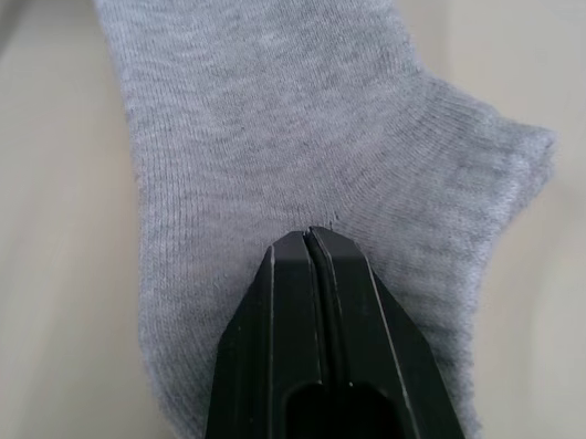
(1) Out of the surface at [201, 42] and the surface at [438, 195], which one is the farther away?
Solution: The surface at [201, 42].
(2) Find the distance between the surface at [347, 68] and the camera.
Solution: 0.108 m.
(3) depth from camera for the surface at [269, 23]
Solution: 0.118 m.
